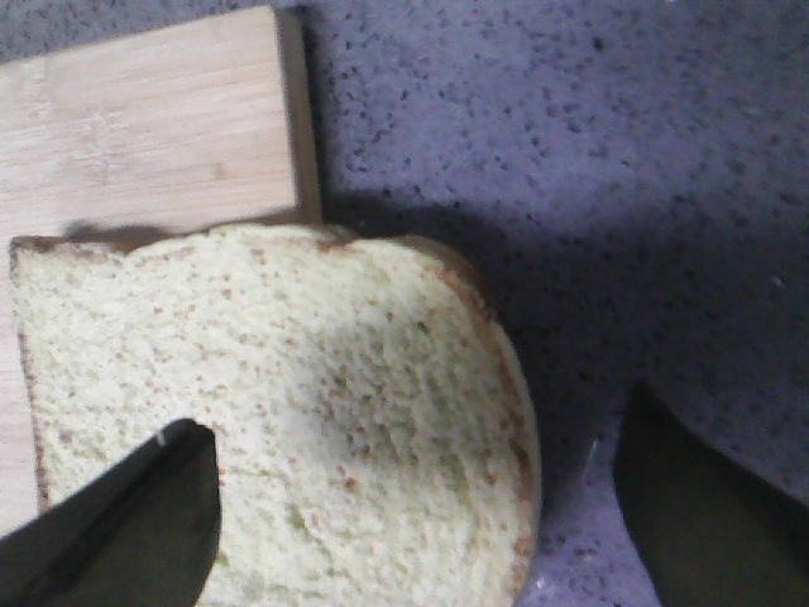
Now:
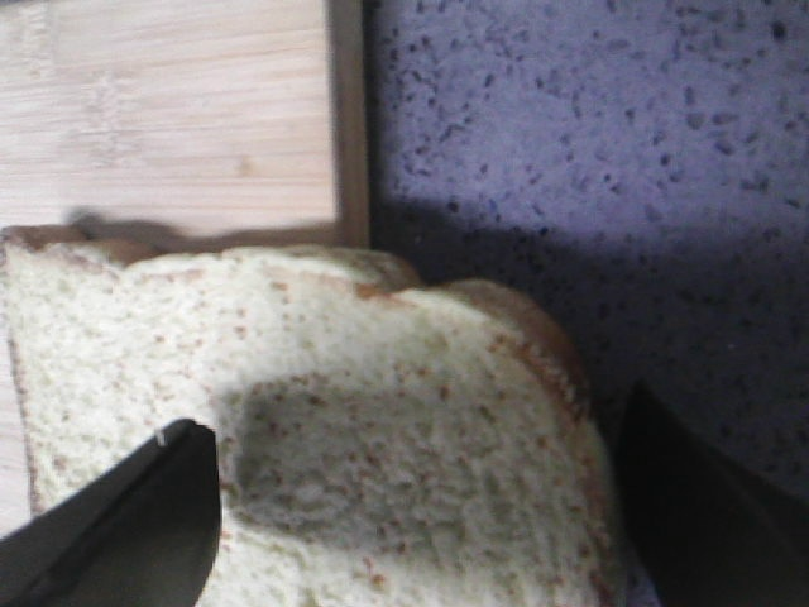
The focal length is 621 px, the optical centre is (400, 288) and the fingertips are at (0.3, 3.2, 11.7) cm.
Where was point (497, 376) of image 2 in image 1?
[427, 296]
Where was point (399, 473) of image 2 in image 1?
[361, 388]
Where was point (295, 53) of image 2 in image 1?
[255, 81]
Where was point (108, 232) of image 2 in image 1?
[103, 236]
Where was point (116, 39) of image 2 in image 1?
[107, 82]
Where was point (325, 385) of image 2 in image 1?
[298, 326]
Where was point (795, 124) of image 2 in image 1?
[618, 106]
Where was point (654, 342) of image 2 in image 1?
[544, 278]
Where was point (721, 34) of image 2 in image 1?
[561, 49]
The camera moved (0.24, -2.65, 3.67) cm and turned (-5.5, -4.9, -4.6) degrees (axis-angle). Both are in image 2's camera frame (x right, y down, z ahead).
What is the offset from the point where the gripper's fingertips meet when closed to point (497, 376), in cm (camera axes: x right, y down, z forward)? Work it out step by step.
Same point in image 1: (427, 296)
Lens distortion: small
With the camera's turn undone = (427, 296) rotated by (5.5, 4.9, 4.6) degrees = (482, 240)
Shift in y = 240 - 376 = -136 px
Pixels from centre = 240 - 288 = -48 px
Depth = (focal length * move down - pixels from centre * move ahead) / shift = (621 * (-2.65) - (-48) * 3.67) / (-136) = (-1645.65 - (-176.16)) / (-136) = -1469.49 / (-136) = 10.8 cm
Right of the camera = (x - centre x) * depth / focal length = (497 - 400) * 10.8 / 621 = 1.7 cm
Down from the camera = (y - centre y) * depth / focal length = (376 - 288) * 10.8 / 621 = 1.5 cm
Offset = (right, down, depth) - fingertips = (1.7, 1.5, 10.8) - (0.3, 3.2, 11.7) = (1.4, -1.7, -0.9) cm
If I closed now, would that point be between the fingertips? no
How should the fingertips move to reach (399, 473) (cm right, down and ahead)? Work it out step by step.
Same point in image 1: (361, 388)
Lens distortion: small
With the camera's turn undone = (361, 388) rotated by (5.5, 4.9, 4.6) degrees = (409, 326)
Shift in y = 326 - 473 = -147 px
Pixels from centre = 326 - 288 = 38 px
Depth = (focal length * move down - pixels from centre * move ahead) / shift = (621 * (-2.65) - 38 * 3.67) / (-147) = (-1645.65 - 139.46) / (-147) = -1785.11 / (-147) = 12.1 cm
Right of the camera = (x - centre x) * depth / focal length = (399 - 400) * 12.1 / 621 = 0.0 cm
Down from the camera = (y - centre y) * depth / focal length = (473 - 288) * 12.1 / 621 = 3.6 cm
Offset = (right, down, depth) - fingertips = (0.0, 3.6, 12.1) - (0.3, 3.2, 11.7) = (-0.3, 0.4, 0.4) cm
If I closed now, would that point be between the fingertips? yes
